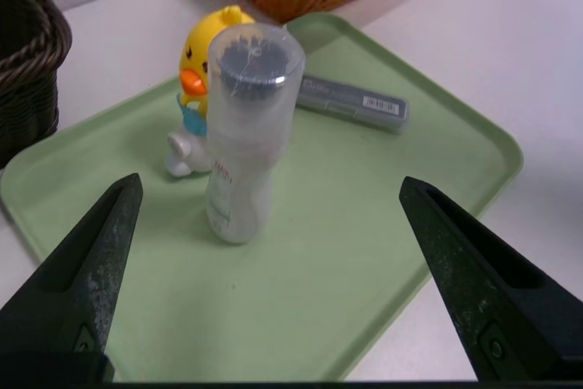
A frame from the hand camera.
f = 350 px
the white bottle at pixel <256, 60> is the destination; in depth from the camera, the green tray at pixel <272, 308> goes closer
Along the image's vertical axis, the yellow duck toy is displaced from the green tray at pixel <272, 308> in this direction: up.
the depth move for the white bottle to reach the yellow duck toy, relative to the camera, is farther
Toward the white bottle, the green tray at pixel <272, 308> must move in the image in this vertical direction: up.
